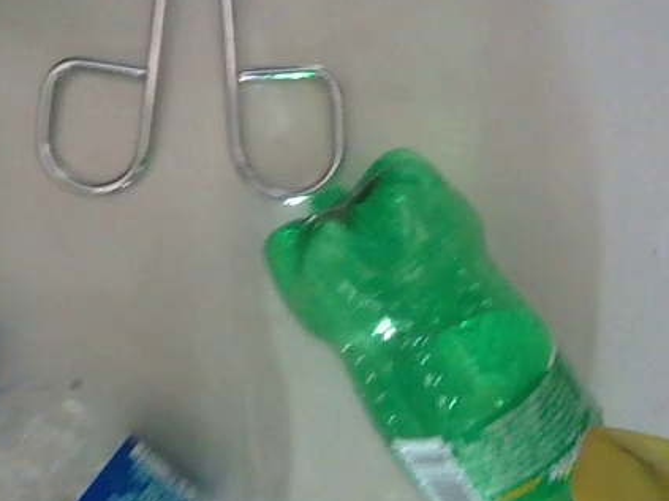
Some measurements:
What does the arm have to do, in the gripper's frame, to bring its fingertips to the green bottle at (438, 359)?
1.8 inches to the right; 1.3 inches down; 2.5 inches forward
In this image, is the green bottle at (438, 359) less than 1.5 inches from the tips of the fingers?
nope
